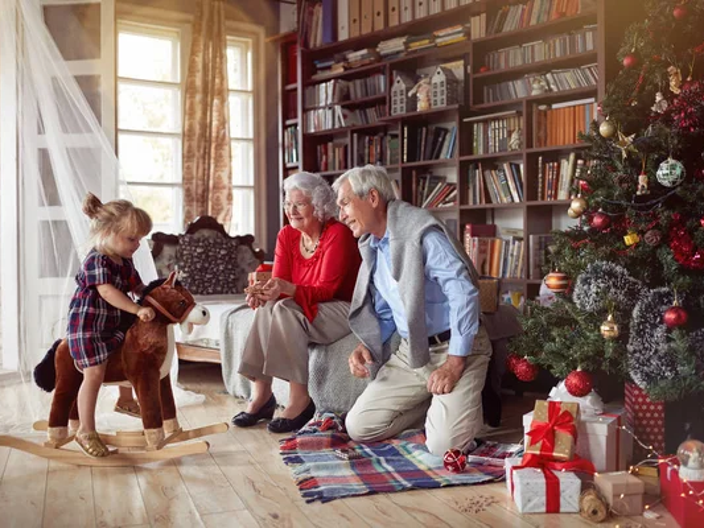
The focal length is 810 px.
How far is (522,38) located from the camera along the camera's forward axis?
4.96 meters

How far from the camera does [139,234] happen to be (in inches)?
109

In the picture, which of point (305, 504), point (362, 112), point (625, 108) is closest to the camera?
point (305, 504)

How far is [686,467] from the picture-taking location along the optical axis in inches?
80.6

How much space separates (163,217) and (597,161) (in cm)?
417

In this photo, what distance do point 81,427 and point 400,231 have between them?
1.28 m

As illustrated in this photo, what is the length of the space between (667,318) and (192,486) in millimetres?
1533

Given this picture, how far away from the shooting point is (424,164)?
5.46m

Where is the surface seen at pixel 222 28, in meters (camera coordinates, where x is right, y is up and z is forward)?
(-1.01, 1.84, 6.32)

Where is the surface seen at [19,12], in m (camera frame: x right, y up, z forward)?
(-1.32, 1.00, 3.23)

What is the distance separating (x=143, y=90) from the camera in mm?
6276

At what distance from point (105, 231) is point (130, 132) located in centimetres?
370

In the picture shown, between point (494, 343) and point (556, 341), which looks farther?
point (494, 343)

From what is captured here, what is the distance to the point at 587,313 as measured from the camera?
2.69 metres

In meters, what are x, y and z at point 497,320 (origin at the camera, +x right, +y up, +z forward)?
(0.65, -0.25, 3.62)

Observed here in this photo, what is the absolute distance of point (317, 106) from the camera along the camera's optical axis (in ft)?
20.0

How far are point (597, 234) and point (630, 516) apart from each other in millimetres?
988

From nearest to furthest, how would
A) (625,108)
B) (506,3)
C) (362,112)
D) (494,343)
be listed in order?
(625,108) < (494,343) < (506,3) < (362,112)

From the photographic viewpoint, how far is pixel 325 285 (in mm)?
3349

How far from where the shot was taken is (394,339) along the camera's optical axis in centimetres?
313

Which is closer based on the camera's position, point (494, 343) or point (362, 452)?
point (362, 452)

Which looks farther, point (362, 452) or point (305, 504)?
point (362, 452)

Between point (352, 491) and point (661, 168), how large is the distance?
4.55 ft
